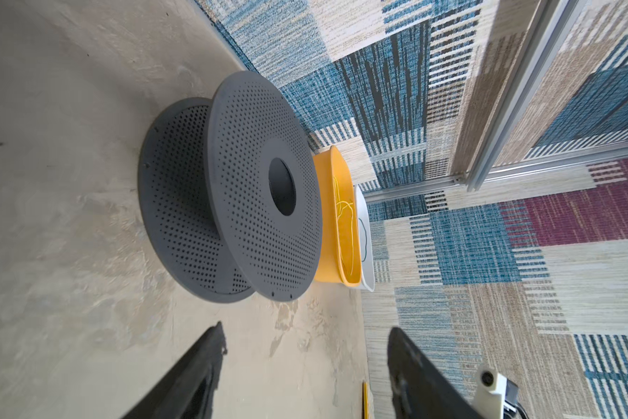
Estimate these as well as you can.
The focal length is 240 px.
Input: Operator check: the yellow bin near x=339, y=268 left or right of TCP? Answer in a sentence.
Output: To reach the yellow bin, the hand has to go right.
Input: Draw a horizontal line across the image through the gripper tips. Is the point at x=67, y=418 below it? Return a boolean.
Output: True.
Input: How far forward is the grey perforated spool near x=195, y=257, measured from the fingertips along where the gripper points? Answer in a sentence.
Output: Projected onto the approach axis, the distance from the fingertips to the grey perforated spool near x=195, y=257 comes to 103 millimetres.
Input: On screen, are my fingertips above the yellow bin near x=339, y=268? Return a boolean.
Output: False.
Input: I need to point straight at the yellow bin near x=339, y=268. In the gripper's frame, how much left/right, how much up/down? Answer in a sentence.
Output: To center the yellow bin near x=339, y=268 on the tool axis, the gripper moves 56 millimetres to the right and 164 millimetres down.
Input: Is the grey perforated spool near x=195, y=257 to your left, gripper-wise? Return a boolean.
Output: True
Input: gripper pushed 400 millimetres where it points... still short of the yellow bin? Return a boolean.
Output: False
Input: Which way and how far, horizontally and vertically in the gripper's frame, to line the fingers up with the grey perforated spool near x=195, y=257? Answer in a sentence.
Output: The alignment correction needed for the grey perforated spool near x=195, y=257 in the tool frame is 92 millimetres to the left and 41 millimetres down.
